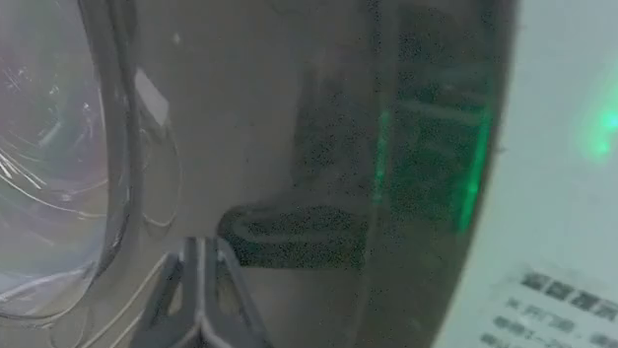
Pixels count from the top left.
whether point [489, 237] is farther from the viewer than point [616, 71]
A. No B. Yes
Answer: B.
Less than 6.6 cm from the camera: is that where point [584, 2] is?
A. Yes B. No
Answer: B.
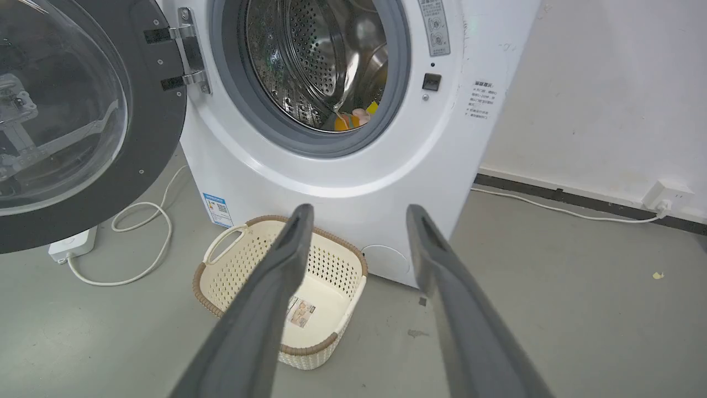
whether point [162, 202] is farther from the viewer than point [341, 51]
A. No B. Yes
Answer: B.
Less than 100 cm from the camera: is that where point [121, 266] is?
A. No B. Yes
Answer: B.
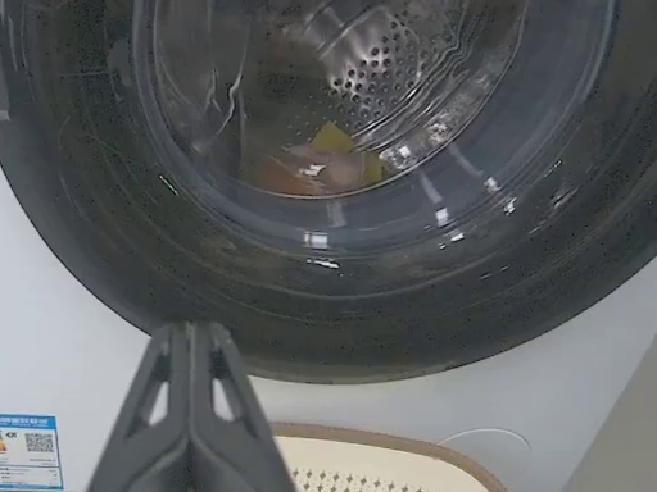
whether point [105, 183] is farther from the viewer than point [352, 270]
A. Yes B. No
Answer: B.
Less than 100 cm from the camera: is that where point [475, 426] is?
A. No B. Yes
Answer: B.
